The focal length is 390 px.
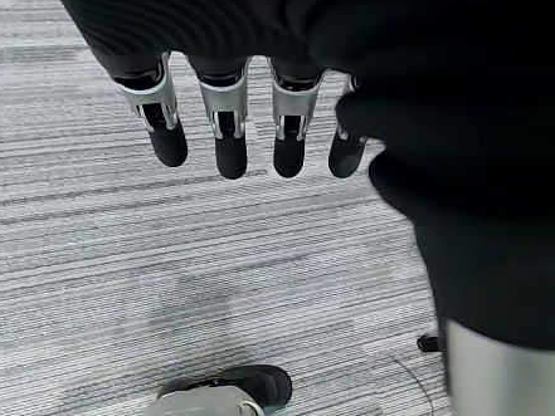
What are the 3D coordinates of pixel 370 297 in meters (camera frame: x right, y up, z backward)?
(0.131, -0.127, -0.555)

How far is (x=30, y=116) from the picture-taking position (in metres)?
0.515

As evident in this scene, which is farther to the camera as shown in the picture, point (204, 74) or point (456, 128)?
point (204, 74)

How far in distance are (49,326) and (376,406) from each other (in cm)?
42.3

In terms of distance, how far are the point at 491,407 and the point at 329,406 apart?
1.592ft

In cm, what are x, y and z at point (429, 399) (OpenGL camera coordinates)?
(20.8, -26.2, -52.8)

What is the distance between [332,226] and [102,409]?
1.246 feet

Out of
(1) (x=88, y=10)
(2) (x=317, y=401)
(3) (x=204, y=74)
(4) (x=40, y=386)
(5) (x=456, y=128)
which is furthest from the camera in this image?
(2) (x=317, y=401)

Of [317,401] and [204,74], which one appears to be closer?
[204,74]

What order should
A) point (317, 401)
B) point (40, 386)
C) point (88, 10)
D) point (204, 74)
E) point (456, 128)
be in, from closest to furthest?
point (456, 128), point (88, 10), point (204, 74), point (40, 386), point (317, 401)

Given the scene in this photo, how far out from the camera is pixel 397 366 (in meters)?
0.531

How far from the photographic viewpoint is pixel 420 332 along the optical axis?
0.558m

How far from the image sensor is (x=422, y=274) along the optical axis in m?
0.590

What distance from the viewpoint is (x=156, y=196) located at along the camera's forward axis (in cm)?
52.2

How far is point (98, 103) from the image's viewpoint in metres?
0.546

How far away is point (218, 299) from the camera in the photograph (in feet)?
1.627

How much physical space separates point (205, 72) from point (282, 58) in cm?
4.1

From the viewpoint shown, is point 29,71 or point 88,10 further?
point 29,71

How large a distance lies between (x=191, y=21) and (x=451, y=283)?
2.45 inches

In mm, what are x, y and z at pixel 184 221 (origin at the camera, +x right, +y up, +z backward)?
(-125, -19, -520)

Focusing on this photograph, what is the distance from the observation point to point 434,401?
0.529m

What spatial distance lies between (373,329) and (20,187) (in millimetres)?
497

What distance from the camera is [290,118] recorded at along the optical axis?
0.513 ft
